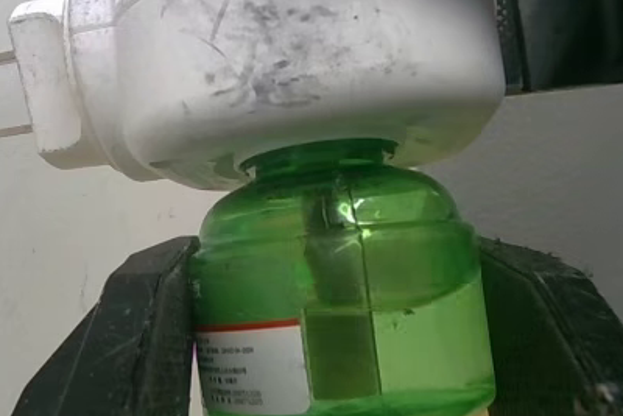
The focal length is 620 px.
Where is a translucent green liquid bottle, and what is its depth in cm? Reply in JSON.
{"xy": [335, 312], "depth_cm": 7.4}
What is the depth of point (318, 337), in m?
0.074
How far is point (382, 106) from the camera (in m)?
0.068
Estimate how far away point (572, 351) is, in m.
0.065
